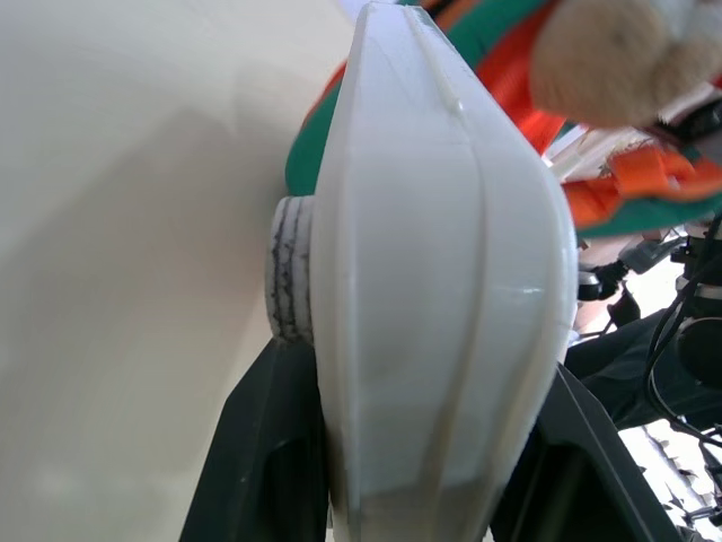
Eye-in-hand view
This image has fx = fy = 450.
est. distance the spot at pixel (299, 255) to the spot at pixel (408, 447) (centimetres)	3
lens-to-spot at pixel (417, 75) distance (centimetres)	8
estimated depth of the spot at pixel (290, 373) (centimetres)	7
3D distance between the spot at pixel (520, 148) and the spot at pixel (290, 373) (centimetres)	5
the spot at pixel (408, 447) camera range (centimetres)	6
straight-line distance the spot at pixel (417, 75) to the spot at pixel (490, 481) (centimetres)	6
